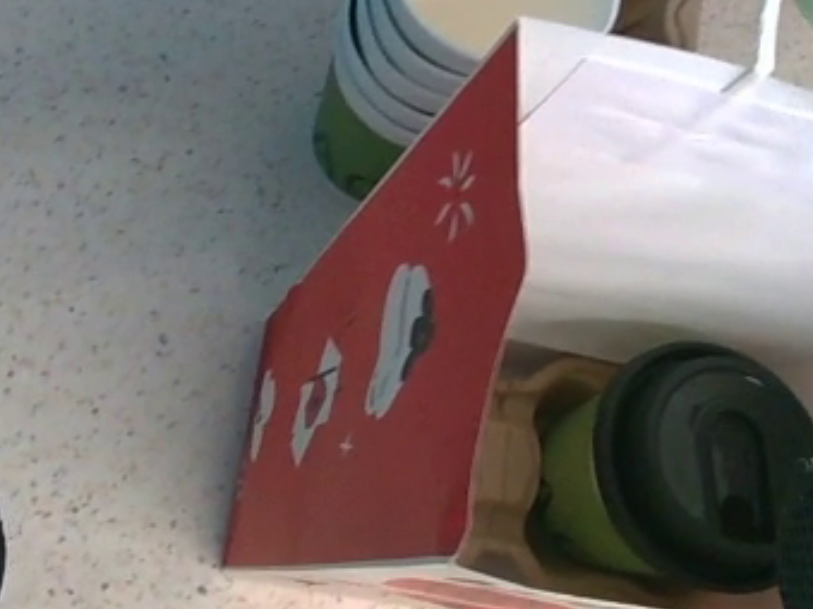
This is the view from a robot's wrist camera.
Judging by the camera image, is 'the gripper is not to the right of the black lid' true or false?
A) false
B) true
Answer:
B
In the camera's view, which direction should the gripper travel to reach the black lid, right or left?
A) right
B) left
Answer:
A
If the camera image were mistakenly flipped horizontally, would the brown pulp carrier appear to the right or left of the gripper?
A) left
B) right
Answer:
A
